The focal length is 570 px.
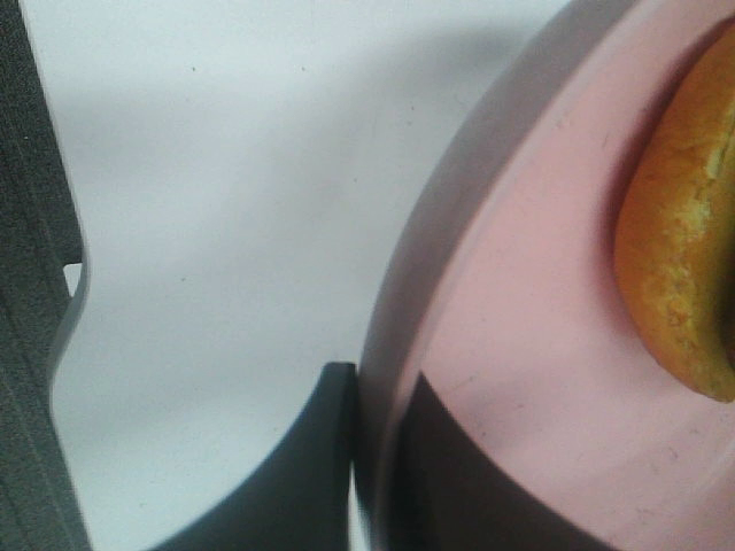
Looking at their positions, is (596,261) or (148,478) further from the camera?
(148,478)

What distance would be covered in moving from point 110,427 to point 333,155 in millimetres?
136

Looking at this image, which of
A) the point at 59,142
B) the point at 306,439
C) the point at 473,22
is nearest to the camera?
the point at 306,439

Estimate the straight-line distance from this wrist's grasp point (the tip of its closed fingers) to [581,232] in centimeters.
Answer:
5.8

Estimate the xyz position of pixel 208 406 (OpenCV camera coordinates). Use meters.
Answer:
(-0.067, 0.064, 0.241)

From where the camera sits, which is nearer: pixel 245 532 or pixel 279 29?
pixel 245 532

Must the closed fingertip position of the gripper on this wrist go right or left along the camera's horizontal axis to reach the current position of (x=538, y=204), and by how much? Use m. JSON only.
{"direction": "right", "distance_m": 0.033}

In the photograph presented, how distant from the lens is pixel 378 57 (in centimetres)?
22.3

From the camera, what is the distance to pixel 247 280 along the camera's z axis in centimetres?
23.0

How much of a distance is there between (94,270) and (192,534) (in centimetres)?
16.0

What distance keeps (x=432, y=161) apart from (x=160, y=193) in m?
0.115

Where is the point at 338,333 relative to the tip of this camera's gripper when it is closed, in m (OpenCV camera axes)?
(-0.014, 0.005, 0.142)

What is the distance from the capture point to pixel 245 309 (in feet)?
0.769

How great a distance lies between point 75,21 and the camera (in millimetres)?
172

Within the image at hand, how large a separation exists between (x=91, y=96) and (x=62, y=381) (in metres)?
0.102

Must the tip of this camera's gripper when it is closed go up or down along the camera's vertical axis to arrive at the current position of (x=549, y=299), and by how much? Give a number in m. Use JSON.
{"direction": "up", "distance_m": 0.021}

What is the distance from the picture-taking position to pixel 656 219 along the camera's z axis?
120mm

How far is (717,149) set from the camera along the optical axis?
11.5cm

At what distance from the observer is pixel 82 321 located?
0.205 metres

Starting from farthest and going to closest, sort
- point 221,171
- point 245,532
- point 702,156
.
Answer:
1. point 221,171
2. point 702,156
3. point 245,532

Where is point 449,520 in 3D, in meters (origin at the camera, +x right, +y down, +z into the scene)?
(0.009, 0.030, 0.065)

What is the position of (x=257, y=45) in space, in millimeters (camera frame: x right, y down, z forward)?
(-38, -72, 199)

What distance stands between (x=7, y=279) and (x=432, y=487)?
56.6 centimetres

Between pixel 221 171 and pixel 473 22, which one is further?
pixel 473 22

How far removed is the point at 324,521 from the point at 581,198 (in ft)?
0.276

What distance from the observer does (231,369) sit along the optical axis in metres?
0.241

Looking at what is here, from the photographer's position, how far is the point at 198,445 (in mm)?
245
